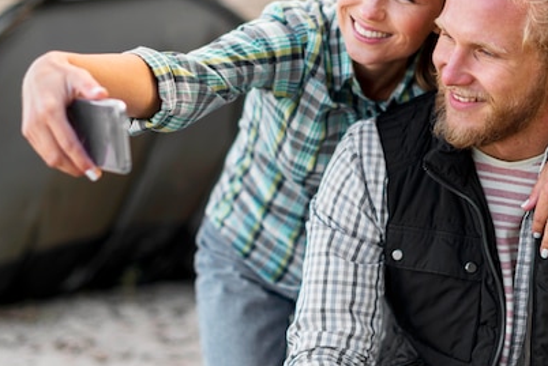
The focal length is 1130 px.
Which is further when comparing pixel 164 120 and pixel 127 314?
pixel 127 314

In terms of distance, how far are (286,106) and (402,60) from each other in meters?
0.23

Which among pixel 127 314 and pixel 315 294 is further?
pixel 127 314

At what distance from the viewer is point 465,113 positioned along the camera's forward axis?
66.3 inches

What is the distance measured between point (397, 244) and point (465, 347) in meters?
0.19

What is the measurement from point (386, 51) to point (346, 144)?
189 millimetres

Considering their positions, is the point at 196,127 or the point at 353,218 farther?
the point at 196,127

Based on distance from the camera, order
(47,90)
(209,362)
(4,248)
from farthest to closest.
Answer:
(4,248)
(209,362)
(47,90)

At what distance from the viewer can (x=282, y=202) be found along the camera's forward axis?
2.15 metres

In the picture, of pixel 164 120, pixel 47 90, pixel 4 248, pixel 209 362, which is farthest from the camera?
pixel 4 248

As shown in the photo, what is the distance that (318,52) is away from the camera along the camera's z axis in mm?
2011

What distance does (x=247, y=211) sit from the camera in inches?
86.9

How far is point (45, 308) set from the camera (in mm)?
3832

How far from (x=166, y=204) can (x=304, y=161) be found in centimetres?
178

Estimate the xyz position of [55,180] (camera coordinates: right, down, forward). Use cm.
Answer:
(-68, -1, 356)

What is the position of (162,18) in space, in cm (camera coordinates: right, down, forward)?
(-37, -55, 380)

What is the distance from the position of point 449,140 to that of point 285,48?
15.8 inches

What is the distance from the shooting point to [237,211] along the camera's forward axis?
222 centimetres

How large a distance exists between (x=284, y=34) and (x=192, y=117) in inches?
11.9

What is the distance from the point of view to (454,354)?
1.76 m

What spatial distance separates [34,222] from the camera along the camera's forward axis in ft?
11.7

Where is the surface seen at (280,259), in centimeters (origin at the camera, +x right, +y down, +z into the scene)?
(1, 15, 219)

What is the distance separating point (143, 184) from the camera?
3.74m
